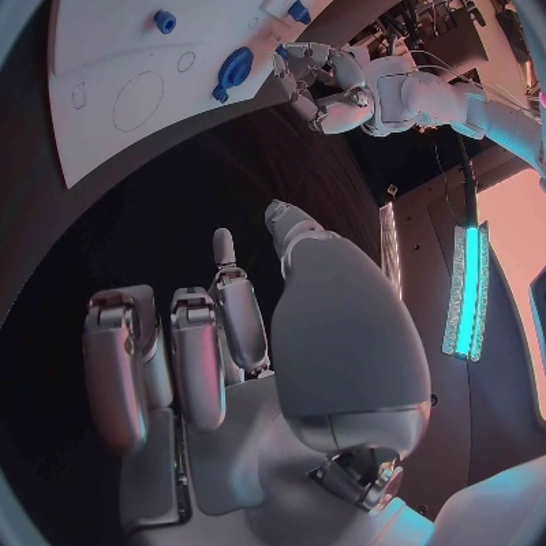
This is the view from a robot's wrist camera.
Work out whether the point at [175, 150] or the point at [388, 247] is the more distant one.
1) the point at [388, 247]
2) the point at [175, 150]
1
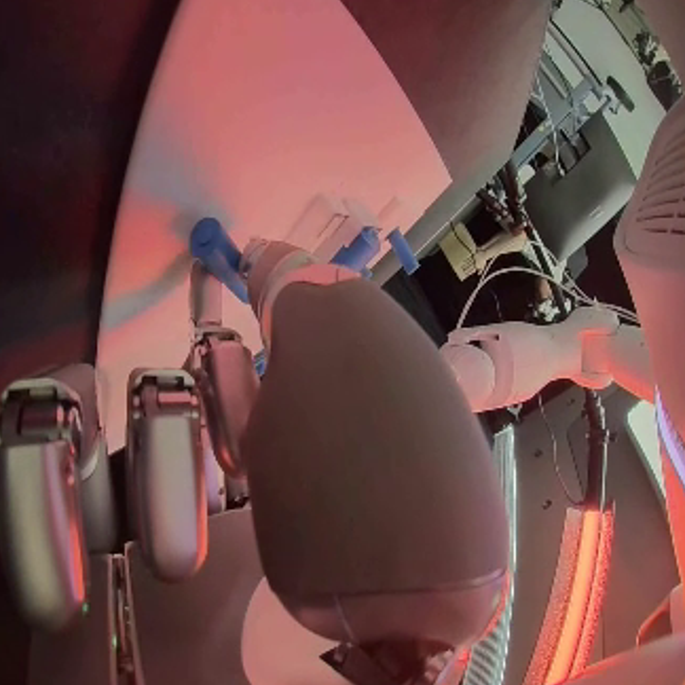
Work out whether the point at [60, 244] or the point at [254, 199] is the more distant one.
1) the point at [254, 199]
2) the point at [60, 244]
1
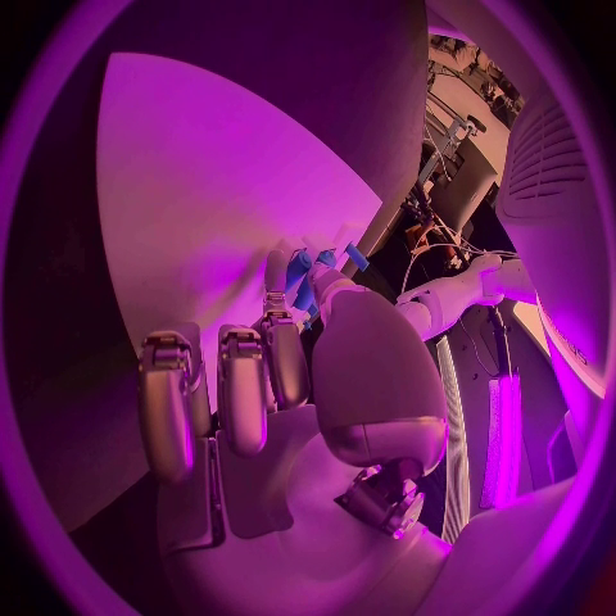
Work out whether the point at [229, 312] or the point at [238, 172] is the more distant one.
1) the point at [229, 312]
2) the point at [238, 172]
1
